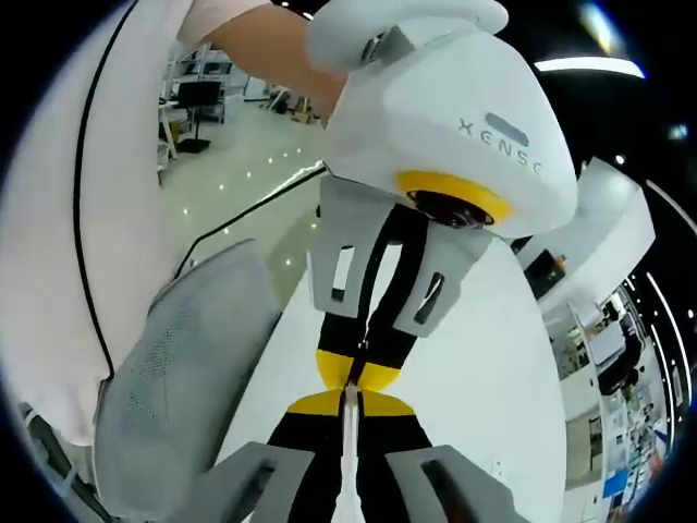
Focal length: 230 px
- further back: pixel column 388, row 404 or pixel column 437, row 344: pixel column 437, row 344
- pixel column 196, row 329 depth: 25.4 centimeters
- depth of pixel column 393, row 205: 9.3 centimeters
- range to pixel column 233, row 330: 32.0 centimeters
- pixel column 413, row 389 z-depth: 41.7 centimeters
- pixel column 368, row 377 range from camera: 12.3 centimeters
- pixel column 437, row 344 / pixel column 233, row 330 distance: 44.6 centimeters
